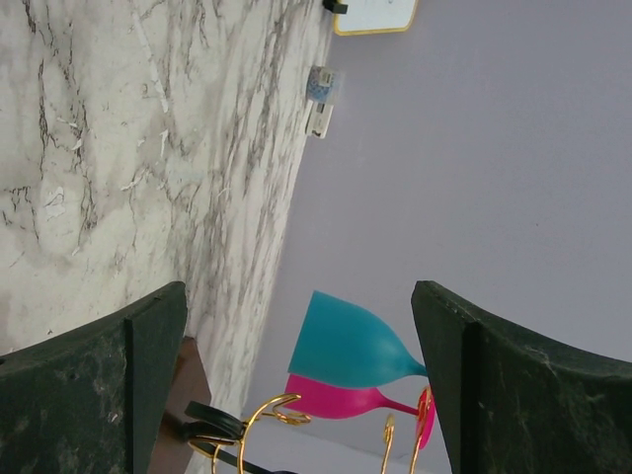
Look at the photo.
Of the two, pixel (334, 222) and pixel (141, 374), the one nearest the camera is pixel (141, 374).
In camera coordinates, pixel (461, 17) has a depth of 0.718 meters.
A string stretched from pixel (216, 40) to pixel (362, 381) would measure 0.301 meters.
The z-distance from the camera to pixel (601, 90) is 0.709 meters.
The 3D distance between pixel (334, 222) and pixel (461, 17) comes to 0.459 meters.
